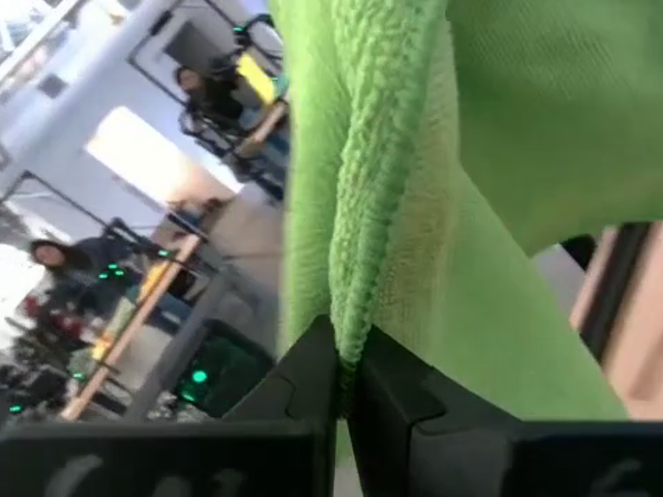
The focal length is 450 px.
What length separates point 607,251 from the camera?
487 mm

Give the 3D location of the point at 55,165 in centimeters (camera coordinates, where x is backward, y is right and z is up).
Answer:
(-314.6, -202.9, 61.0)

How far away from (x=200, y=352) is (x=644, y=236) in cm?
242.5

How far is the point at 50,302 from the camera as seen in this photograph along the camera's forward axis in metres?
2.984

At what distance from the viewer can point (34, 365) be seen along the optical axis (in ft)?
9.477

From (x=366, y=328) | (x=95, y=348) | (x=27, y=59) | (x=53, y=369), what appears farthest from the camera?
(x=27, y=59)

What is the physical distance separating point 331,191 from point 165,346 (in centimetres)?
284.7

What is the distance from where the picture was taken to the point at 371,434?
77 millimetres

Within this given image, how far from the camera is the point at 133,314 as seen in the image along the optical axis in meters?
2.511

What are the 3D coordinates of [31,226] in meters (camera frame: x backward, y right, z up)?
(-3.046, -2.147, 0.155)

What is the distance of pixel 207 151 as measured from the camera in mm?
3446

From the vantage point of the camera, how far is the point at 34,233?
10.018 feet

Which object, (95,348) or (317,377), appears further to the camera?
(95,348)

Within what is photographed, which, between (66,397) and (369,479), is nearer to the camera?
(369,479)

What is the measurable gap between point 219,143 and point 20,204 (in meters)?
1.496

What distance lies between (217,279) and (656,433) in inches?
113.82

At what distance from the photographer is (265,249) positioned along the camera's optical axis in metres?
3.920

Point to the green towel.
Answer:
(334, 298)
